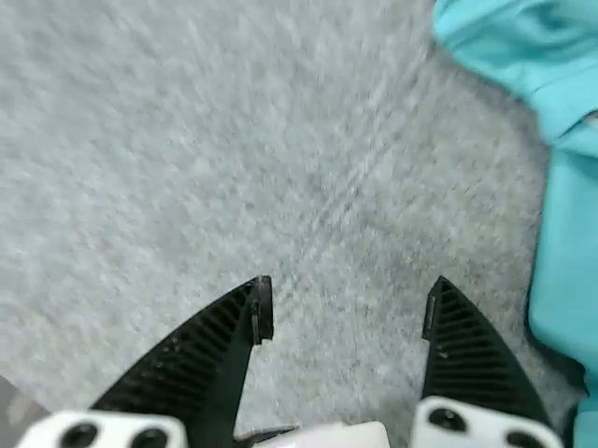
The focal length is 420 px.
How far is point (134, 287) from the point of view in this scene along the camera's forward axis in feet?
0.752

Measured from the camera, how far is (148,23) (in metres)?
0.226

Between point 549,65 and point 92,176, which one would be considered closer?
point 549,65

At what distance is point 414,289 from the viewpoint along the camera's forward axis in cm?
21.4

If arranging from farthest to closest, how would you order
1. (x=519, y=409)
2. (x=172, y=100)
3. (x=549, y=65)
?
(x=172, y=100), (x=549, y=65), (x=519, y=409)

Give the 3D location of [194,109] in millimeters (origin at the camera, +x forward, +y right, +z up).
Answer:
(222, -48, 57)

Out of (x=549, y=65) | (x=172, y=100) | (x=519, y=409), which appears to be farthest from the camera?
(x=172, y=100)

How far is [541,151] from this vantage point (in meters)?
0.206

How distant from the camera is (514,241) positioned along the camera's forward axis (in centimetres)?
20.9

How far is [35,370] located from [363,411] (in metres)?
0.181

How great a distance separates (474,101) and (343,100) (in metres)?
0.062

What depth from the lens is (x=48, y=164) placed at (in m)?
0.236

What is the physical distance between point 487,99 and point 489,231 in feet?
0.208

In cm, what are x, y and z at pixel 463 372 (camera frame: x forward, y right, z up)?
(8.9, 3.7, -3.2)

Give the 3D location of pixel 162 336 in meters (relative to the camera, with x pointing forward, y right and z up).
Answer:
(0.230, -0.068, -0.063)

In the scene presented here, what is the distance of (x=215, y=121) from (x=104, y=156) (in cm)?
6.5

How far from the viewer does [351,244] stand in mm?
217

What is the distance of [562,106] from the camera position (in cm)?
19.4

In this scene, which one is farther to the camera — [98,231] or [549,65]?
[98,231]

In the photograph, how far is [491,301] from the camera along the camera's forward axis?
0.210 meters

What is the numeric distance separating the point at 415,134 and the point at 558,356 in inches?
5.11

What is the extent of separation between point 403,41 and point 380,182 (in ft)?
0.223

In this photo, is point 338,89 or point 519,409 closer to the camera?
point 519,409
